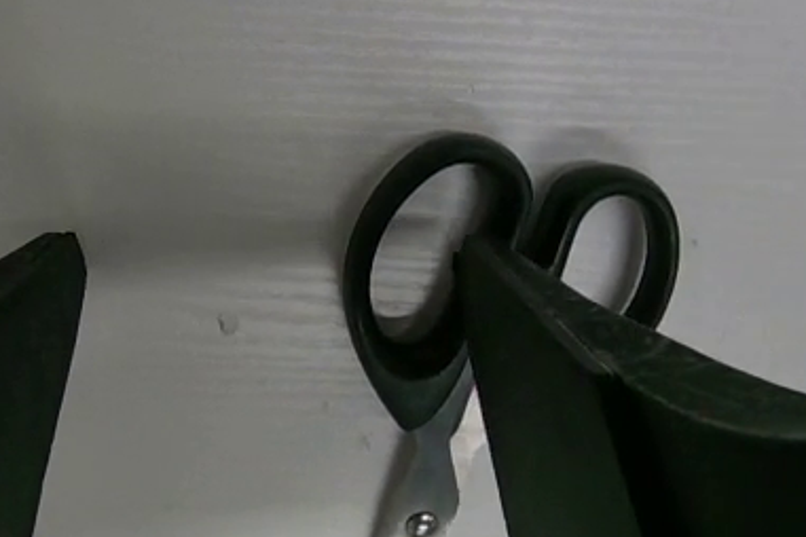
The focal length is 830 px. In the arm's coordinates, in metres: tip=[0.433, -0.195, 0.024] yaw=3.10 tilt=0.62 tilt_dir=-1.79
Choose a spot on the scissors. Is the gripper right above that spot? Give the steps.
Scissors: at (434, 280)
Going straight down, the gripper lands at: (267, 242)
Error right in the image ≈ 0.032 m
Error up in the image ≈ -0.009 m
Image right, in the arm's axes = (cos(yaw), sin(yaw)) = (cos(3.10), sin(3.10)) = (-0.999, 0.042)
Image up, in the arm's axes = (-sin(yaw), cos(yaw)) = (-0.042, -0.999)
Move = error right × image right + error up × image up = 0.032 × (-0.999, 0.042) + (-0.009) × (-0.042, -0.999) = (-0.032, 0.010) m
New position = tip + move = (0.433, -0.195) + (-0.032, 0.010) = (0.401, -0.185) m
Length of the move = √((-0.032)² + 0.010²) = 0.034 m
Lined up (within 0.02 m)? 0.034 ≥ 0.02, so no
